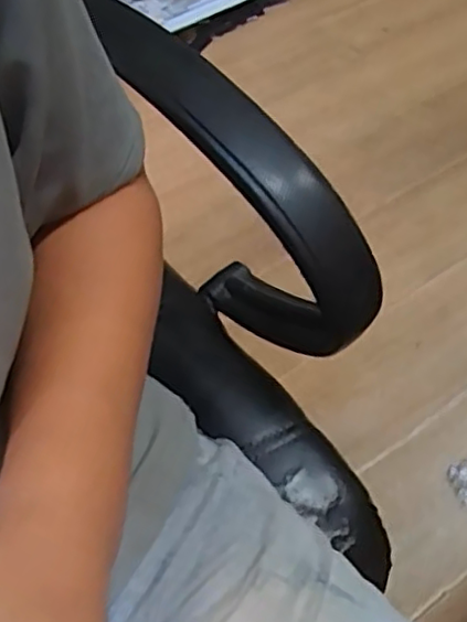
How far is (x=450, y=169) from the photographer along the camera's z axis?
4.379 feet

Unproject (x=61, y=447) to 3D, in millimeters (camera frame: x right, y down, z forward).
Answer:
(-66, 52, 279)

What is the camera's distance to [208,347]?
599mm

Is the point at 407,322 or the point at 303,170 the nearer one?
the point at 303,170

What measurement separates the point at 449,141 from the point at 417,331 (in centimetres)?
43.8

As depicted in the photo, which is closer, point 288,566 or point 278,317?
point 288,566

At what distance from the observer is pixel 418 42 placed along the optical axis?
155.0 centimetres

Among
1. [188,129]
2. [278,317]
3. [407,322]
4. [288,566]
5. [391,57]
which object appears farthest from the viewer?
[391,57]

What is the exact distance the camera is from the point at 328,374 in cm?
113.9

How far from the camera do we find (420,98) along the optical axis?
4.711 feet

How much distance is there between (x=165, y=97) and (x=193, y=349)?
0.22 meters

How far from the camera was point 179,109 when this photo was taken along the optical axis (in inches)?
18.62

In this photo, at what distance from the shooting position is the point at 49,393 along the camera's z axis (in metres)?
0.30

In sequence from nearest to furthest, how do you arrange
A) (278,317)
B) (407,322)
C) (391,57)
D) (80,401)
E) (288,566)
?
1. (80,401)
2. (288,566)
3. (278,317)
4. (407,322)
5. (391,57)

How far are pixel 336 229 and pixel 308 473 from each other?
0.19 m

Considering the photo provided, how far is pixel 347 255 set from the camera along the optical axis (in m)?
0.48

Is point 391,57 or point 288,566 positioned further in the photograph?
point 391,57

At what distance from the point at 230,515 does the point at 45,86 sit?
0.27 m

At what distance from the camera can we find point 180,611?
39.2 centimetres

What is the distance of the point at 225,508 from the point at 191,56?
12.23 inches

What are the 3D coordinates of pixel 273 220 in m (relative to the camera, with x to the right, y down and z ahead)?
(0.027, -0.062, 0.462)

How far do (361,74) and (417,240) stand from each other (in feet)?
1.43

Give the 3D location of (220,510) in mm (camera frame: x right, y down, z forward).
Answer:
(-7, 116, 429)
